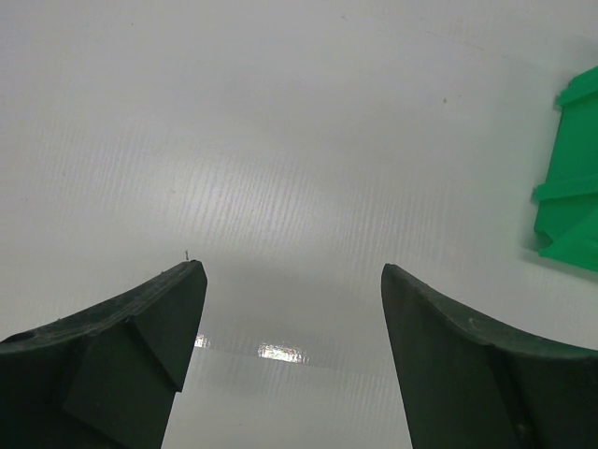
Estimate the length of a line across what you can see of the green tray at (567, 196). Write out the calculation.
Physical size ≈ 15.2 cm
Edge pixels: (565, 89), (565, 262)
Size in the image = 262 − 89 = 173 px
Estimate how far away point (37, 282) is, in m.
0.26
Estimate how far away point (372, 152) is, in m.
0.30
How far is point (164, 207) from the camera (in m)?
0.27
